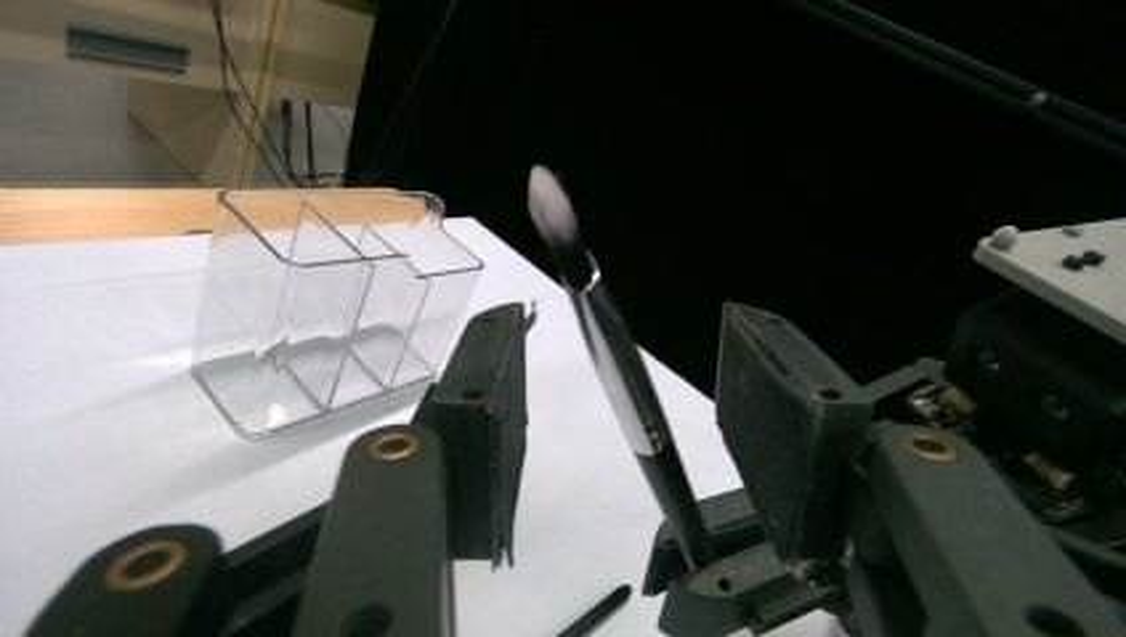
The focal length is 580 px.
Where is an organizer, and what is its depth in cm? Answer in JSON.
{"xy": [341, 277], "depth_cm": 24.9}
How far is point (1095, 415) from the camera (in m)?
0.139
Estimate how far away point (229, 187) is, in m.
1.556
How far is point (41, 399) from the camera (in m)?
0.243
